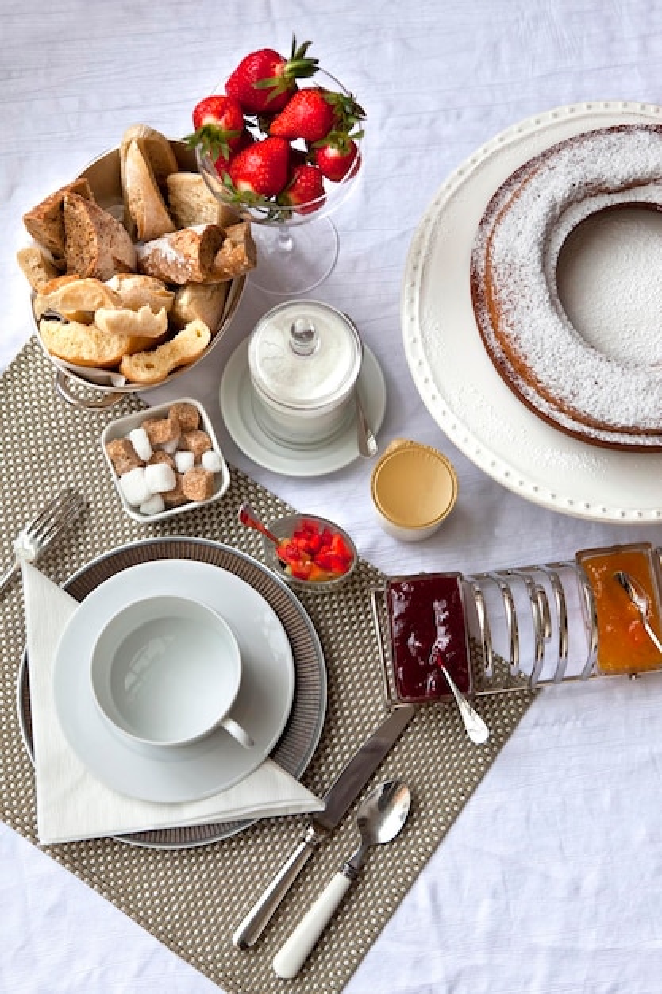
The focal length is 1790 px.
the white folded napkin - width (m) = 0.2
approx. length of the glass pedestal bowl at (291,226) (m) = 0.2
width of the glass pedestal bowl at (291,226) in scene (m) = 0.1
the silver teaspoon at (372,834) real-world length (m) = 0.2
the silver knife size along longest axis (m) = 0.2
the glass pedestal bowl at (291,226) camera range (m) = 1.4
